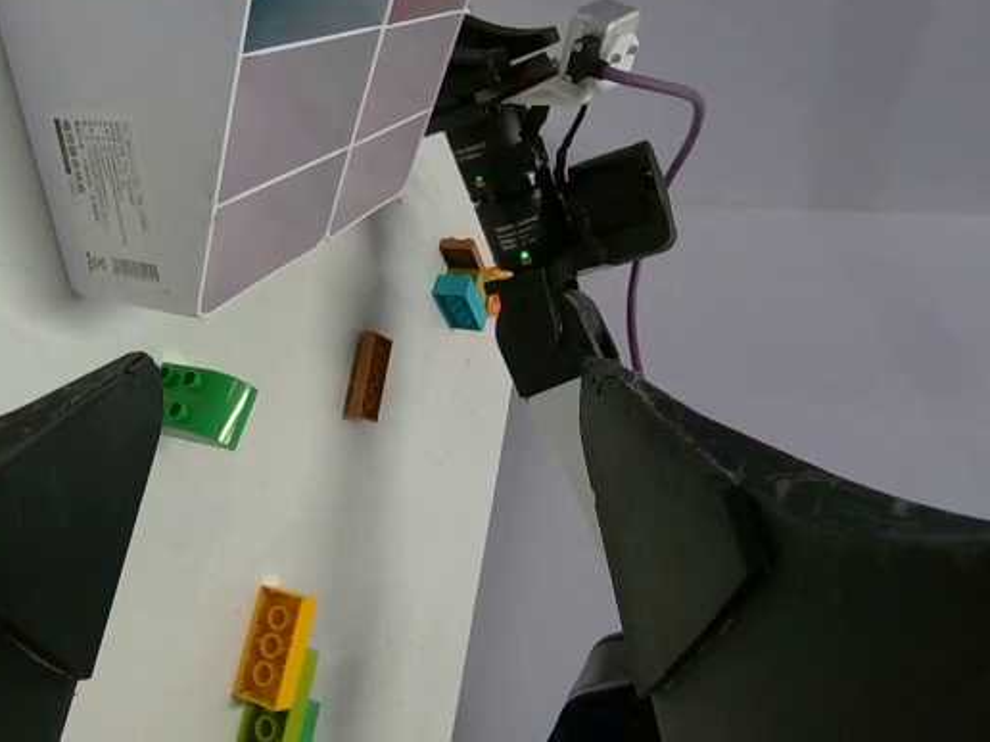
- If this photo were rotated 90 degrees clockwise, would the green lego at (206, 405) be above or below the brown lego at (367, 378)?
= above
- To touch the brown lego at (367, 378), would the camera have to travel farther than the green lego at (206, 405) is from it?
= yes
- Looking from the camera, where would a wedge on the green lego at (206, 405) stop it from drifting sideways into the brown lego at (367, 378), left or right?
= right
- To push the white four-compartment container at (227, 52) off the nearer of the photo's left and right edges, which side of it do I poke, left or right?
= right
